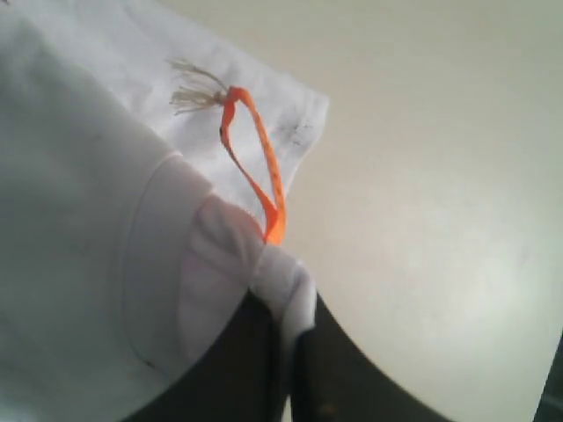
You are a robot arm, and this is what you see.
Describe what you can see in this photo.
A pale white or grey piece of fabric covers much of the left side and is bunched up near dark gripper parts at the bottom. A narrow orange strip with frayed, tan threads at one end lies against the fabric. The rest of the view is mostly a plain beige surface, and the image is somewhat blurry.

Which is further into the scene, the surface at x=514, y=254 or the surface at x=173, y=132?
the surface at x=514, y=254

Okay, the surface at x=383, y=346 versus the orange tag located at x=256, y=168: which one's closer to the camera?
the orange tag located at x=256, y=168

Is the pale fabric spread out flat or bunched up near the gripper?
It is bunched and gathered near the gripper.

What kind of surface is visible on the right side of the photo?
A plain, smooth beige surface

